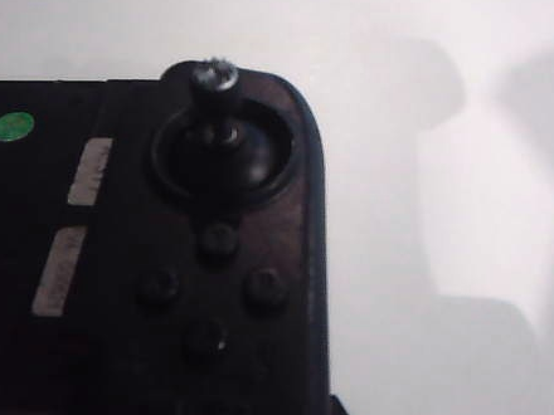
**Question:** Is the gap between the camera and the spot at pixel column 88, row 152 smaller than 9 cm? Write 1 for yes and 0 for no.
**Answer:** 0

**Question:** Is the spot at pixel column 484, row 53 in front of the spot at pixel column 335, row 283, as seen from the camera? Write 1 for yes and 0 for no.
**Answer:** 0

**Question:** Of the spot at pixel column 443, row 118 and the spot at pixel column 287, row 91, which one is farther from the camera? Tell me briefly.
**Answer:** Looks like the spot at pixel column 443, row 118.

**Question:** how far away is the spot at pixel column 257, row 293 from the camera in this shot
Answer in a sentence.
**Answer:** The spot at pixel column 257, row 293 sits about 9.3 cm away.

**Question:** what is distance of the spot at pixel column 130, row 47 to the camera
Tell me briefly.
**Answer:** Maybe 18.6 cm.

